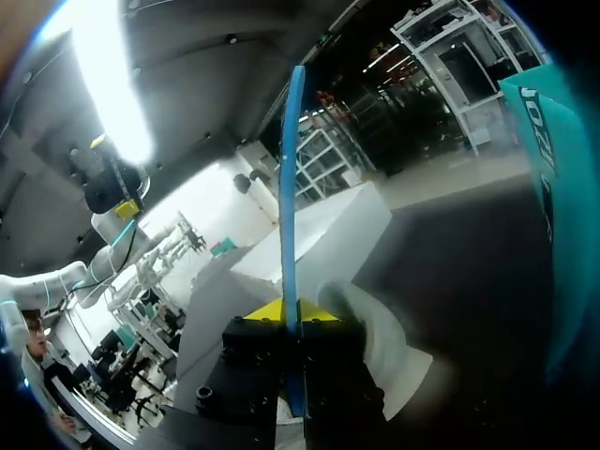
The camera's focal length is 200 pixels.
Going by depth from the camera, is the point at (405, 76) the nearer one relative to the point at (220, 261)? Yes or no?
no

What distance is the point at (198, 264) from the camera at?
about 3.91 metres

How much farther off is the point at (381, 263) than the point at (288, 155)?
about 0.21 metres

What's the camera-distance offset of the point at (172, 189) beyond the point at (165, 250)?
about 2.05 metres

